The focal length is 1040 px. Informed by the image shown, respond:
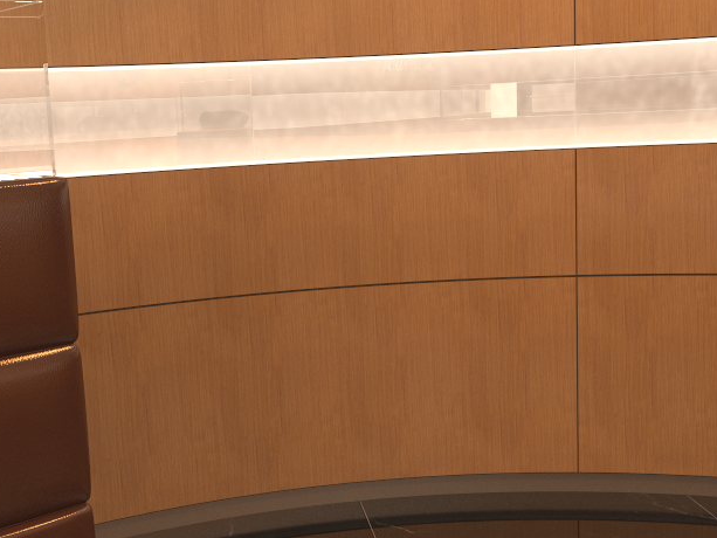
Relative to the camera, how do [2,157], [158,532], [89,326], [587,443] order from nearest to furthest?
1. [2,157]
2. [89,326]
3. [158,532]
4. [587,443]

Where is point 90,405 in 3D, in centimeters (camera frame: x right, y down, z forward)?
(-102, 52, 389)

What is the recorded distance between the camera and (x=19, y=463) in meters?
2.85

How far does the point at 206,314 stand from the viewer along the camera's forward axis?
4.06 meters

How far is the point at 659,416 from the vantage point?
14.3ft

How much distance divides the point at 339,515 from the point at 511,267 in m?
1.24

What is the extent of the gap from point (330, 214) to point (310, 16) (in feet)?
2.56

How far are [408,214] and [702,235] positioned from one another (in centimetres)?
115

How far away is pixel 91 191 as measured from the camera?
12.5 ft

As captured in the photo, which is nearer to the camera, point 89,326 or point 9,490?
point 9,490

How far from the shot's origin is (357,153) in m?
4.17

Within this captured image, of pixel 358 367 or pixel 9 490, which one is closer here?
pixel 9 490

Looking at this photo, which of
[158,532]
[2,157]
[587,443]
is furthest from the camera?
[587,443]

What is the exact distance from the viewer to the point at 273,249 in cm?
413

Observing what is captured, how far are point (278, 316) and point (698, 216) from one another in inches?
66.8

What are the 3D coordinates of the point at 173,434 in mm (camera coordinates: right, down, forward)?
(-732, 657, 4071)

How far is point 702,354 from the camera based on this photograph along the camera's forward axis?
429 centimetres

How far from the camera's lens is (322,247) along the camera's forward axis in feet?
13.7

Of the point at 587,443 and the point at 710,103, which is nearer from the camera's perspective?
the point at 710,103

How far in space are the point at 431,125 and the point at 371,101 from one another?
0.26 meters

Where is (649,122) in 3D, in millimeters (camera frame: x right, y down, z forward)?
(1136, -577, 4186)

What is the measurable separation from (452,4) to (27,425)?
2.35m

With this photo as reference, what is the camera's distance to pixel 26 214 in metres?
2.80
